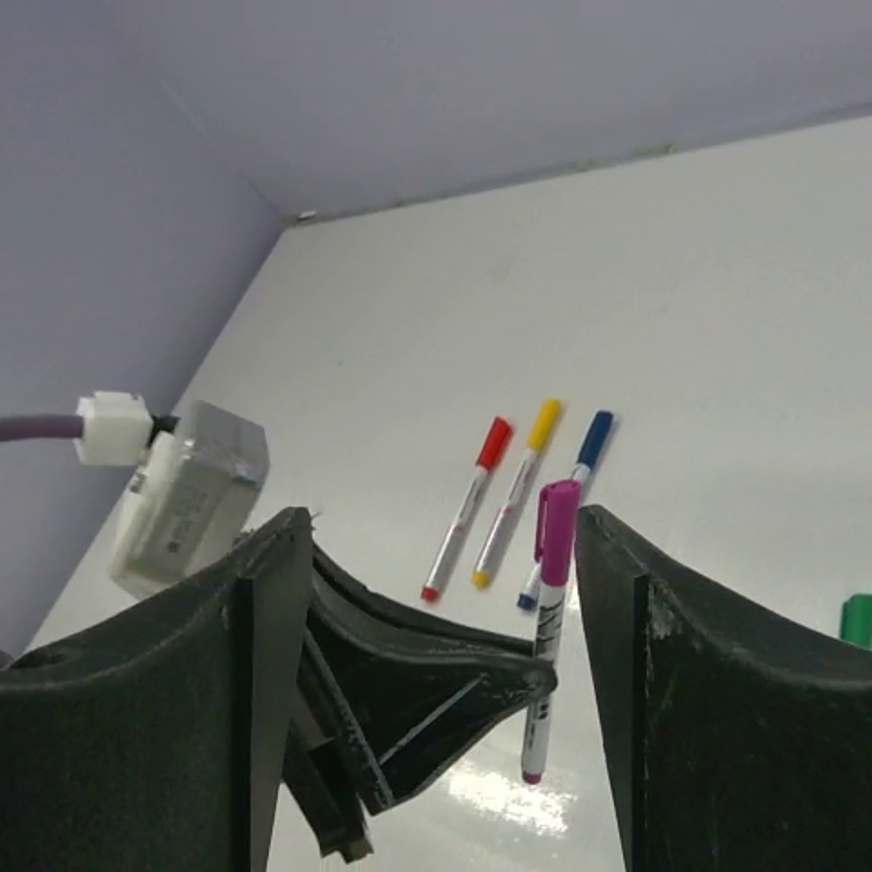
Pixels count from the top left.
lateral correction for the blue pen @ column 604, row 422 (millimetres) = right: 104
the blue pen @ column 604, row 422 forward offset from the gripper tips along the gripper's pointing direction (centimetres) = 22.6
